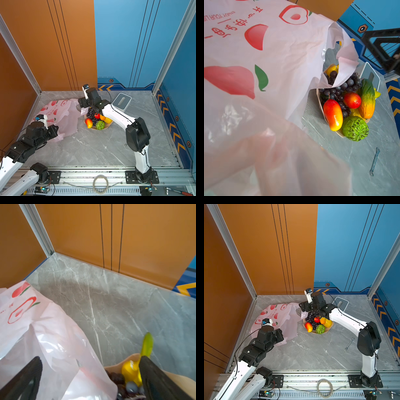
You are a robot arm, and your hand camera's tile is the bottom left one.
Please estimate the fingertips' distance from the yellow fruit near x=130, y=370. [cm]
The yellow fruit near x=130, y=370 is 14.3 centimetres away.
